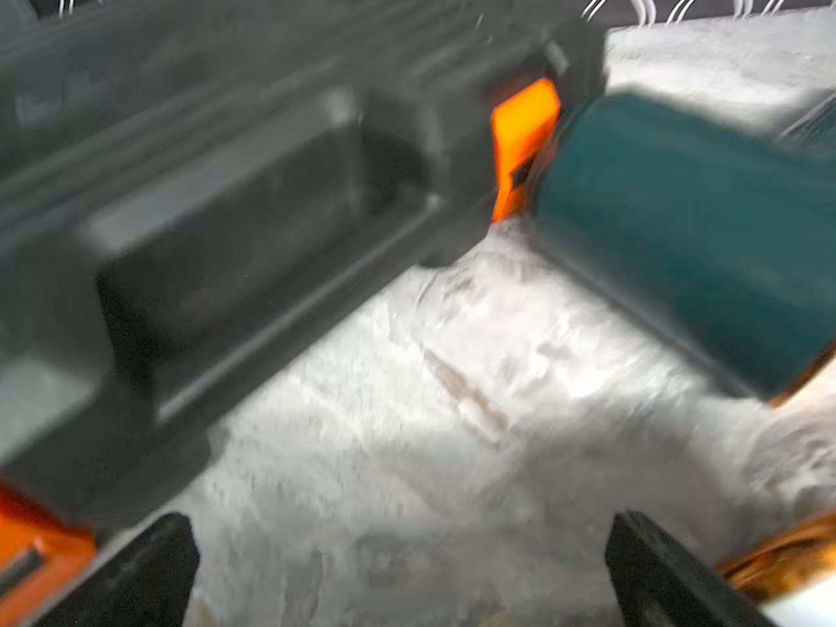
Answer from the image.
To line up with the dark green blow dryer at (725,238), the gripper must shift right.
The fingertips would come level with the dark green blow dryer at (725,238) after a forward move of 64mm.
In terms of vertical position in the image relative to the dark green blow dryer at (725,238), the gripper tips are further down.
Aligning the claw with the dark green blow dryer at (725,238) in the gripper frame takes 98mm to the right and 40mm up.
